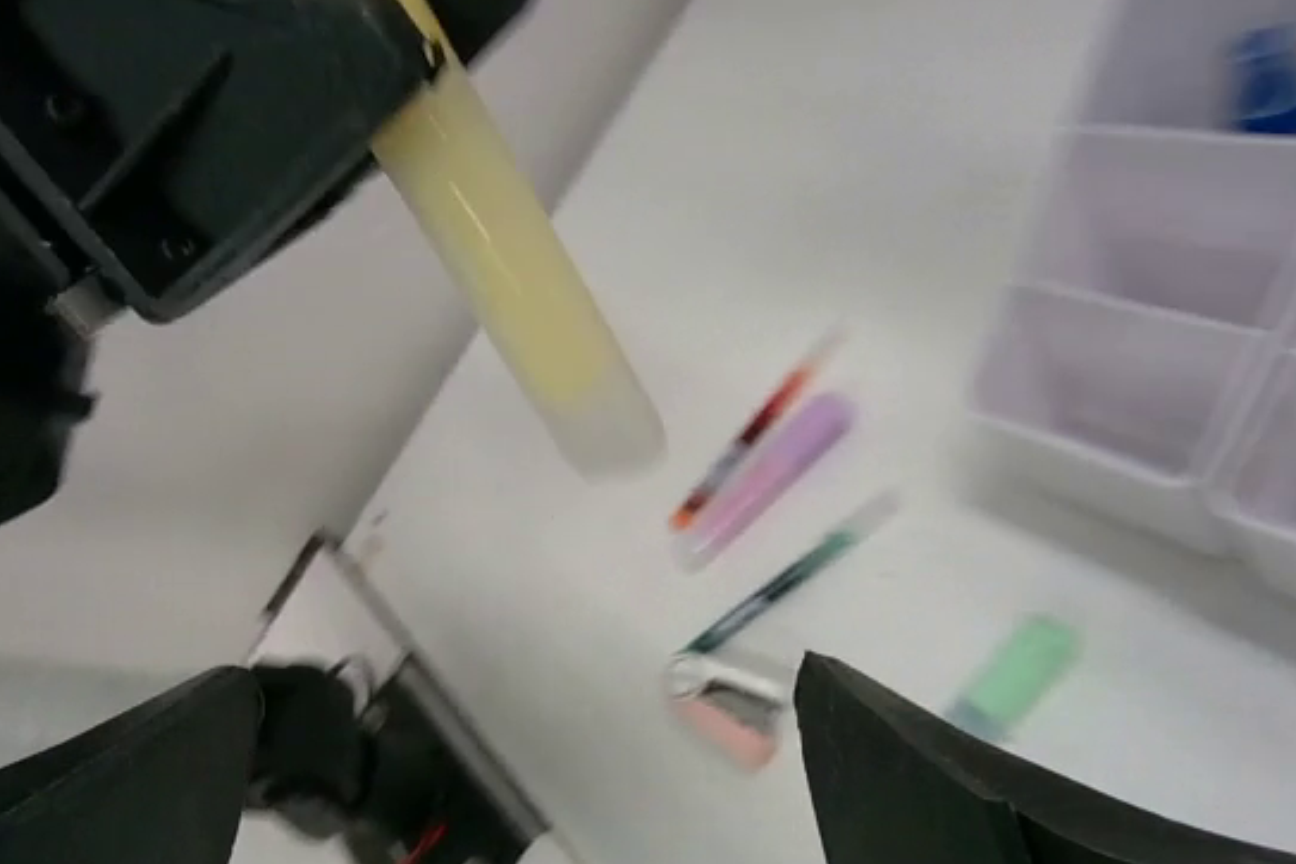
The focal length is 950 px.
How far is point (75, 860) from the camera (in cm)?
9.4
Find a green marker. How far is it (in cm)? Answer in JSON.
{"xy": [1039, 655], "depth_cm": 37.2}
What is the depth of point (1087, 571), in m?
0.383
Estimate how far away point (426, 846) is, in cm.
59.0
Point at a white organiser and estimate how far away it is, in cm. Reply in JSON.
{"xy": [1144, 385], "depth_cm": 35.6}
